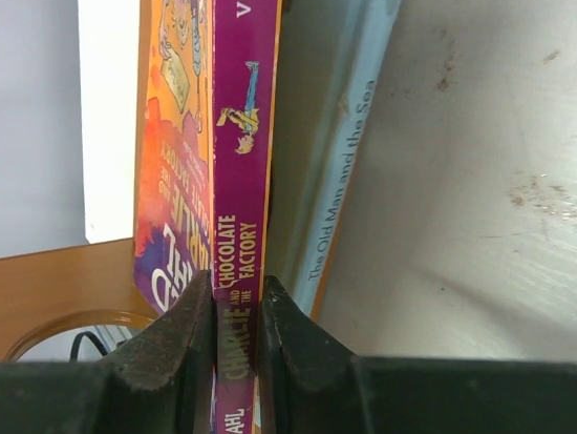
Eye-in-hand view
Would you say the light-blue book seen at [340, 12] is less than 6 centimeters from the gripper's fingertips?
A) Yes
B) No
B) No
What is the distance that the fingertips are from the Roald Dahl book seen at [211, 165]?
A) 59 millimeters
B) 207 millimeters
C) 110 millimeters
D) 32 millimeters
A) 59 millimeters
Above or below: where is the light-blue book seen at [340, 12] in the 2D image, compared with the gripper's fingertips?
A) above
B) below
A) above
